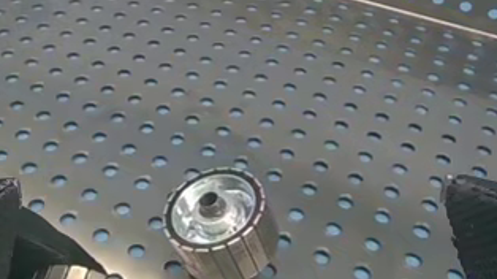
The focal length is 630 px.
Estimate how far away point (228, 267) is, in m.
0.22
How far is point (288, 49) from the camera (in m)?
0.34
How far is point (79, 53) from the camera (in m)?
0.33
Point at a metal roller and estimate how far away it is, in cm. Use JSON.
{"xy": [222, 229], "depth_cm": 21.6}
